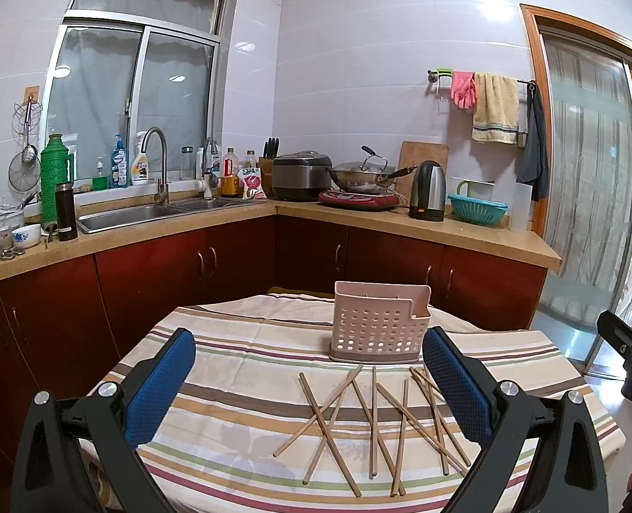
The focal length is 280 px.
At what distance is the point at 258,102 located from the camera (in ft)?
5.418

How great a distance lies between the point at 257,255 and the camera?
3.813 feet

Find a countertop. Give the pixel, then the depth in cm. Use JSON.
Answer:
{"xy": [399, 229], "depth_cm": 90.4}

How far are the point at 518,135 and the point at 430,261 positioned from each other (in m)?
0.824

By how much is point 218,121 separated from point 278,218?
853 millimetres

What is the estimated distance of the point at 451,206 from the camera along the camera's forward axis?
48.58 inches

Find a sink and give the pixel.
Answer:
(140,215)

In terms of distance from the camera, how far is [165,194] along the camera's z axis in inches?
45.29

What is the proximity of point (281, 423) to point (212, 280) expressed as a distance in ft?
2.347

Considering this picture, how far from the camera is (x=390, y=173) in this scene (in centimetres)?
110.6

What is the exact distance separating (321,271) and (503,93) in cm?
122.6

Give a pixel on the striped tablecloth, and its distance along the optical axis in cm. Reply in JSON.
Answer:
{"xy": [230, 394], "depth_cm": 40.2}

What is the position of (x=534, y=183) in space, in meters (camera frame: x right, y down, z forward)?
(1.009, -0.332, 0.942)

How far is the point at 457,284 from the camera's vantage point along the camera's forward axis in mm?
836

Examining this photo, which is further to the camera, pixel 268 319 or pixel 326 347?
pixel 268 319

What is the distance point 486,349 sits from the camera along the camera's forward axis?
0.524 metres

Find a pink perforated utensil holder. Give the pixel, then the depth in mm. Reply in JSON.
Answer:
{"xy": [378, 322], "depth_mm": 474}

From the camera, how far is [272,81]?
1.701 metres

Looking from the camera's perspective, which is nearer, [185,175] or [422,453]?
[422,453]

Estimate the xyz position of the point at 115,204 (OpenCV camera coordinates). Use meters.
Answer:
(-0.947, -0.242, 1.034)

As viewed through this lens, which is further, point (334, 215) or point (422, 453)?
point (334, 215)
